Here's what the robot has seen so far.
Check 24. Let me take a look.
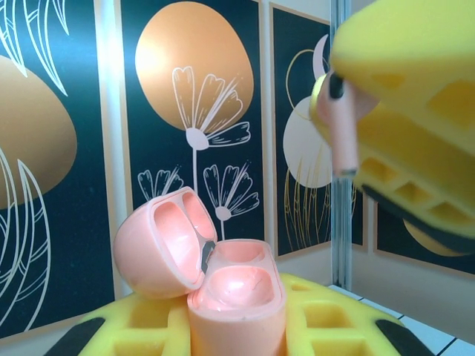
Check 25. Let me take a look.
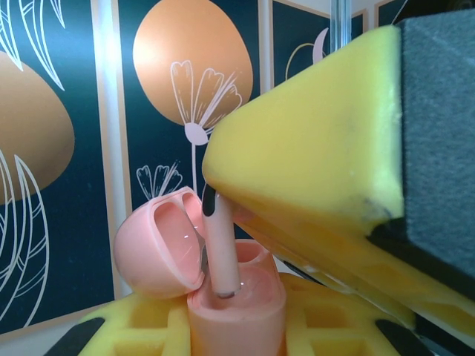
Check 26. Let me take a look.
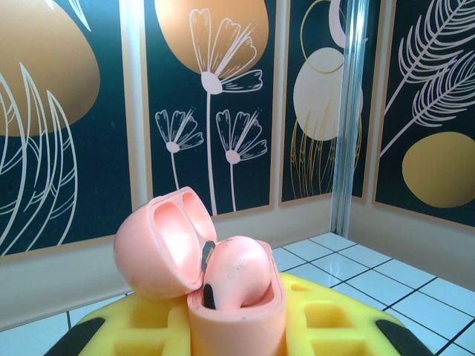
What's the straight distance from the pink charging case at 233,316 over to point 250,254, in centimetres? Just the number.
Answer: 1.5
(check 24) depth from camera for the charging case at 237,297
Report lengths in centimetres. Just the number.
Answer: 6.7
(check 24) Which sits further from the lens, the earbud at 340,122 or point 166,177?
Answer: point 166,177
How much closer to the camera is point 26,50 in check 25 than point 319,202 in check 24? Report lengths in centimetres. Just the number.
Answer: 39.2
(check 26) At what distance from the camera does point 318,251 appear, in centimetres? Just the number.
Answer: 76.1
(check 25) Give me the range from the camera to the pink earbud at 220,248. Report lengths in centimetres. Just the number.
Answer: 6.7
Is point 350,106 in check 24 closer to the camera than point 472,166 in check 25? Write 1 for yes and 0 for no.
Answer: 0
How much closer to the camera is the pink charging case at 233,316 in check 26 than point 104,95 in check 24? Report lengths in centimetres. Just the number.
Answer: 44.2
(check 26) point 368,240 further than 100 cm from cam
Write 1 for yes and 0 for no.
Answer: 0
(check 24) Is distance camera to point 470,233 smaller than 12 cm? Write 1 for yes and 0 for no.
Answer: 1
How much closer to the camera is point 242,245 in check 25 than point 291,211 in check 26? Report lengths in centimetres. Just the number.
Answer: 73.1
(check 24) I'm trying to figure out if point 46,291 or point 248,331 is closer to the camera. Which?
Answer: point 248,331
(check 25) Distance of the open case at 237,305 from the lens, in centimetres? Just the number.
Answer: 6.4
